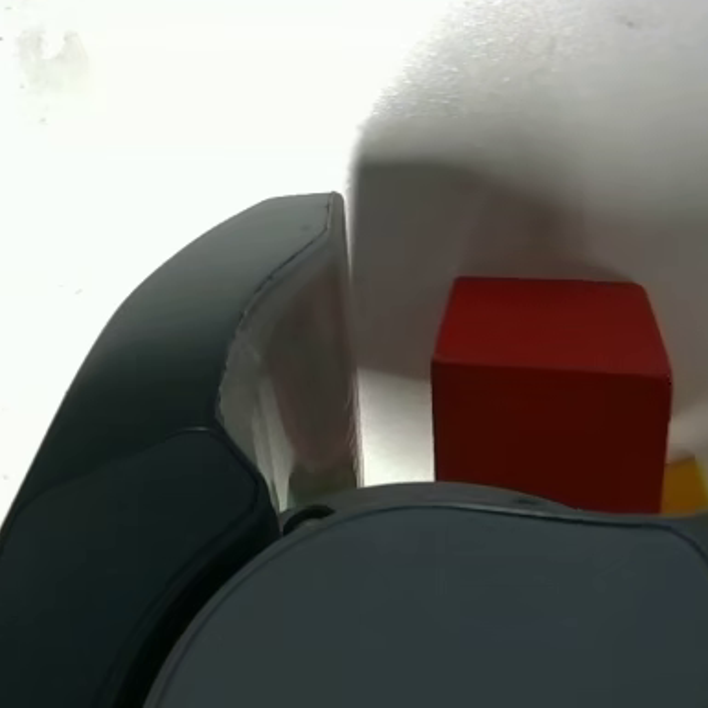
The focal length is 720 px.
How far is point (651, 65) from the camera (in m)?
0.134
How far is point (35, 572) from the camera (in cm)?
6.4
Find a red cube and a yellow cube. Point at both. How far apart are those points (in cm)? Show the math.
Red cube: at (554, 398), depth ≈ 11.6 cm
Yellow cube: at (686, 482), depth ≈ 16.0 cm
Difference across the image ≈ 5.1 cm
Depth difference = 16.0 - 11.6 = 4.4 cm
Straight-line distance = √(difference across the image² + depth difference²) = √(5.1² + 4.4²) = 6.7 cm
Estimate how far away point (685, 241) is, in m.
0.144
